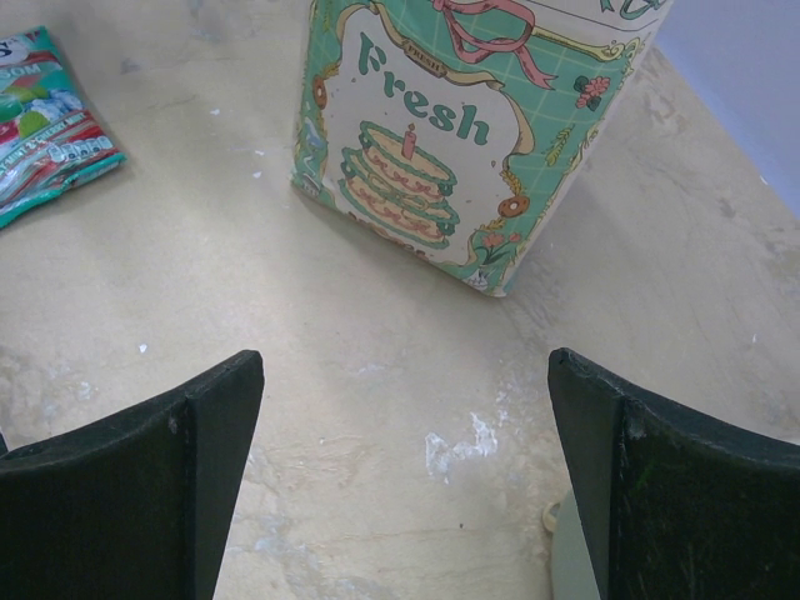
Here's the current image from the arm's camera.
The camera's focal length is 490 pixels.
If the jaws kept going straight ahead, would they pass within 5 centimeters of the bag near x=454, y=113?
yes

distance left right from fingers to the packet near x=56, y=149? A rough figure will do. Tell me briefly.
About 26 centimeters left, I think.

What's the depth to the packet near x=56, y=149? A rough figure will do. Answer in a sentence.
It's about 36 centimeters away.

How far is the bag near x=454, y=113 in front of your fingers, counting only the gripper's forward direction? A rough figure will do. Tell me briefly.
Roughly 15 centimeters ahead of the tips.

